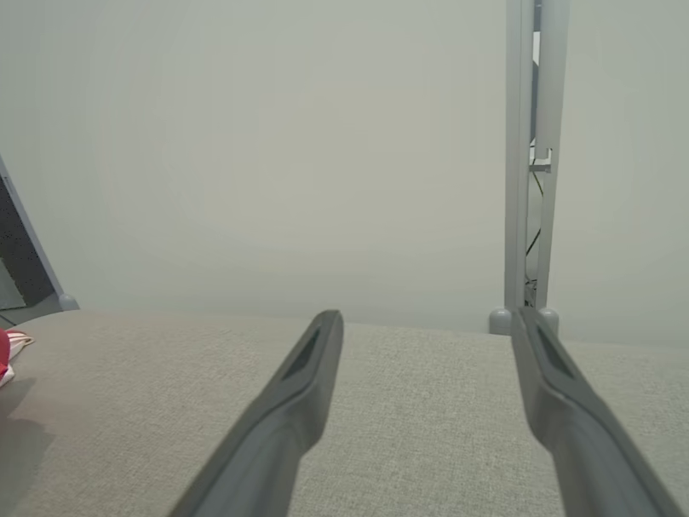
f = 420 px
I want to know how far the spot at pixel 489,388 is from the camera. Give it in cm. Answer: Roughly 32.4 centimetres
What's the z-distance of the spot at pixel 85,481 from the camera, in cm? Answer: Roughly 30.5 centimetres
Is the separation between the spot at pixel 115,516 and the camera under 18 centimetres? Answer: No
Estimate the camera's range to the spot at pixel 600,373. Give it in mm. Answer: Roughly 321 millimetres
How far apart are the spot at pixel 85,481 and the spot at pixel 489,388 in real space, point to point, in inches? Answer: Roughly 11.6 inches
